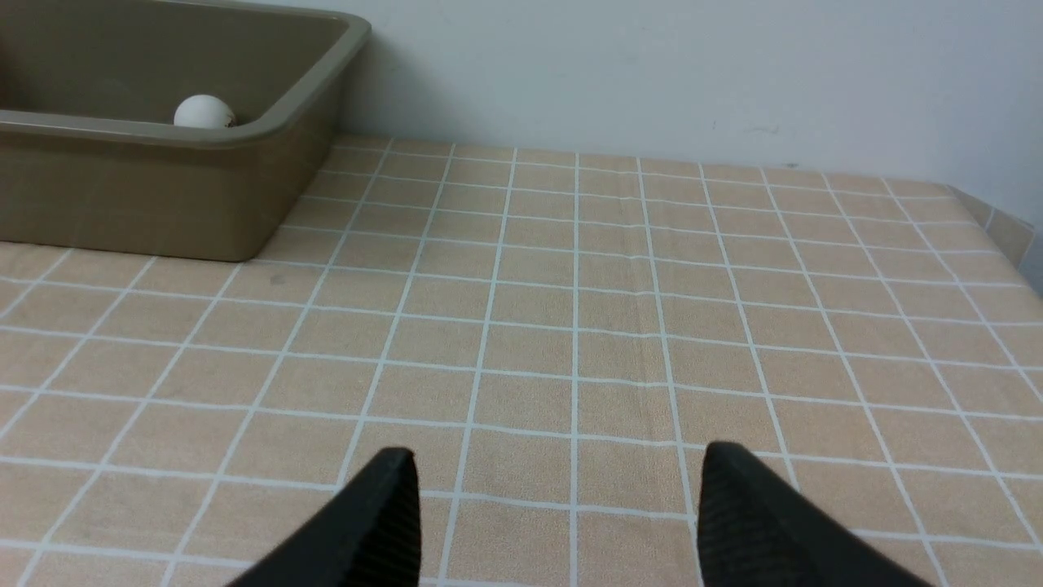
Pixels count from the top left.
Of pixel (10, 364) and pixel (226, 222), pixel (10, 364) is lower.
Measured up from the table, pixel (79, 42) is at 2 inches.
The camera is 10 inches above the table.
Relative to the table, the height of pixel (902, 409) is 0 inches.
